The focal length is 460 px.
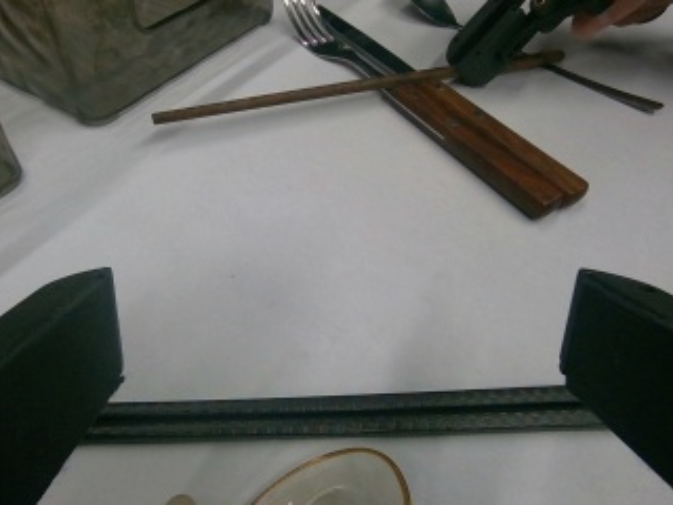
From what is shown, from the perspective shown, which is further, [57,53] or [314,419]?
[57,53]

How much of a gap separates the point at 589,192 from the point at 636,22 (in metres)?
0.12

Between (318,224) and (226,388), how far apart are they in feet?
0.25

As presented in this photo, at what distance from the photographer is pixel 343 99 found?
0.24 m

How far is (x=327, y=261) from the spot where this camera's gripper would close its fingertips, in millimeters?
59

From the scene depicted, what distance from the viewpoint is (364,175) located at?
205 mm

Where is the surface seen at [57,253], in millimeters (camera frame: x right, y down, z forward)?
(-100, 0, 155)

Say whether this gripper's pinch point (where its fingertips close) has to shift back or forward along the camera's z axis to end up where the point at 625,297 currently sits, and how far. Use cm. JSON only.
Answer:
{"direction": "back", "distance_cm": 3.8}

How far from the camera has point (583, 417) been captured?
0.14 meters

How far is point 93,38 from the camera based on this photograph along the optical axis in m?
0.17

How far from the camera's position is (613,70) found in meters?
0.30

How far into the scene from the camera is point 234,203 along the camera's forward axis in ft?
0.60

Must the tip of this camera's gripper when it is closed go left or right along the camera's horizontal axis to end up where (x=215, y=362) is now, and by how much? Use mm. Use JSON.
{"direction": "left", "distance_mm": 39}

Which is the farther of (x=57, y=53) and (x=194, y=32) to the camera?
(x=194, y=32)

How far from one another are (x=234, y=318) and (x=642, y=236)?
177mm

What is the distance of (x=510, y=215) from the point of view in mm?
203

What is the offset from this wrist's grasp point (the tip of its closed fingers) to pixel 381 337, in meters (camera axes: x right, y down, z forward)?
(0.014, 0.022, 0.042)

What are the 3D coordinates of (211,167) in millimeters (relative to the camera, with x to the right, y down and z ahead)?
(-55, -37, 195)

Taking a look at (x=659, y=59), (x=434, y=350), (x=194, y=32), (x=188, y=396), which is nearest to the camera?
(x=188, y=396)

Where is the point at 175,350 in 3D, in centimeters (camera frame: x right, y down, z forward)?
(-5.1, 3.1, 14.0)

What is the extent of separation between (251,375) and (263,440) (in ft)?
0.07

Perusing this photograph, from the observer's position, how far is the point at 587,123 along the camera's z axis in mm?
260

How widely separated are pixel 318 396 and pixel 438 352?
44 mm

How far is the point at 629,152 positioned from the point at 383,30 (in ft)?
0.53

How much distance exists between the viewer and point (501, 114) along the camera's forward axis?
253mm

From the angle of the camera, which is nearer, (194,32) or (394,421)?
(394,421)

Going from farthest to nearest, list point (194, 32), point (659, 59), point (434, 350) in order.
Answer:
1. point (659, 59)
2. point (194, 32)
3. point (434, 350)
